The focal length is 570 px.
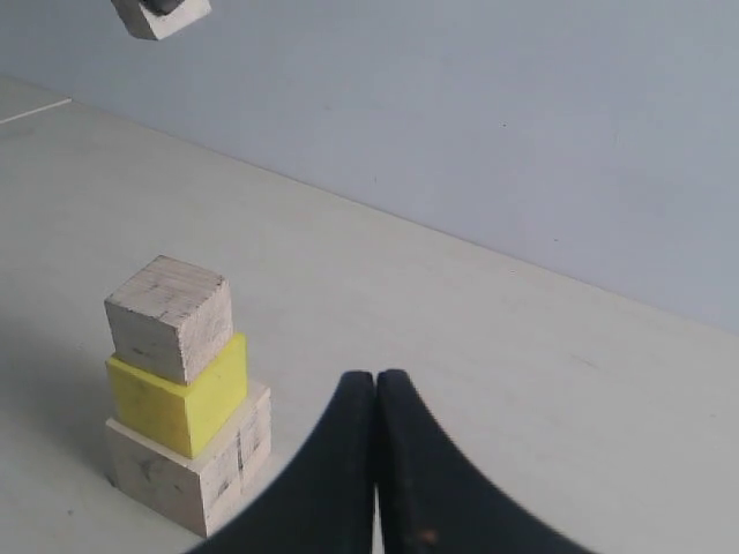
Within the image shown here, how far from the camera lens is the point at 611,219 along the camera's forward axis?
2.132 ft

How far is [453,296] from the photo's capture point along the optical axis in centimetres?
65.4

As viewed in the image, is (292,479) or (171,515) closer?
(292,479)

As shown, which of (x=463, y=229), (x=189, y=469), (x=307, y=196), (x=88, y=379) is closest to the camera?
(x=189, y=469)

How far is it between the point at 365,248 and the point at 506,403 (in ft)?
0.893

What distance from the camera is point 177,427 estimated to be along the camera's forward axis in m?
0.350

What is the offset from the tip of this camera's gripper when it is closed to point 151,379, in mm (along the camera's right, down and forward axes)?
(-129, 40, 218)

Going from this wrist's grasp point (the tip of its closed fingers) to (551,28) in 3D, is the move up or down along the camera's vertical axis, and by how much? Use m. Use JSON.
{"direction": "up", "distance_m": 0.265}

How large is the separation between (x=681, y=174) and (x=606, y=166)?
0.237ft

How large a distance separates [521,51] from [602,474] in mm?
424

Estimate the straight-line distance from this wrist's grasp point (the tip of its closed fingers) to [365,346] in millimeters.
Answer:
457

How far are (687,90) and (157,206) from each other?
0.629m

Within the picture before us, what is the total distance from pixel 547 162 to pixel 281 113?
0.379m

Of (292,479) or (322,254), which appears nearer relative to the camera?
(292,479)

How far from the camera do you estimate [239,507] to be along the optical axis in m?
0.424

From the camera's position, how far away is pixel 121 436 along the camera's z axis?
37.9cm

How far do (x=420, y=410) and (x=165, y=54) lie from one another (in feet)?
2.956

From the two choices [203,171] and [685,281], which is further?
[203,171]

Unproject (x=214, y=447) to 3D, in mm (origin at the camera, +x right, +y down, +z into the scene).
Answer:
(-100, 126, 374)

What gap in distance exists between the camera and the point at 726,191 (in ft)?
1.896

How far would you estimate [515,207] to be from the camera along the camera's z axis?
70.1cm

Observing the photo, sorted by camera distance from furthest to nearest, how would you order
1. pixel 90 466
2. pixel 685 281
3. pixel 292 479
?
pixel 685 281 → pixel 90 466 → pixel 292 479

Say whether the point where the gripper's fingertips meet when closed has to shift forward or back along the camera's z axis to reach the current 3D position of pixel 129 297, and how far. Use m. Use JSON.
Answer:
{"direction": "forward", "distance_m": 0.203}

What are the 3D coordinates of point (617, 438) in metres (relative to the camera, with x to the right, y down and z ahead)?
(0.220, 0.163, 0.507)

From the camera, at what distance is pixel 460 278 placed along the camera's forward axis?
0.683 m

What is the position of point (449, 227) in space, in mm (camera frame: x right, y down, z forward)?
(110, -35, 762)

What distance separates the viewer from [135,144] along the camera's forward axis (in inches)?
35.38
